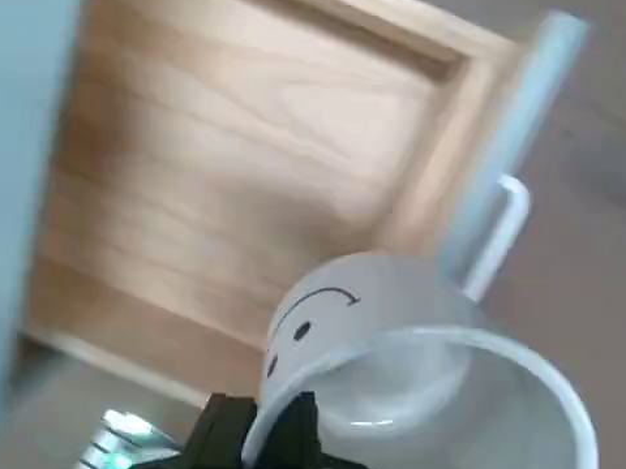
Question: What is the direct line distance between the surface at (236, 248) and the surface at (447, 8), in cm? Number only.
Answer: 31.6

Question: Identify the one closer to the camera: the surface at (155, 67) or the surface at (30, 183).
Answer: surface at (30, 183)

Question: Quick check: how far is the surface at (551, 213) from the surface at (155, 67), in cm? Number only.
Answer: 42.2

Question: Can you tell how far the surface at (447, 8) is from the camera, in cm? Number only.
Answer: 50.5

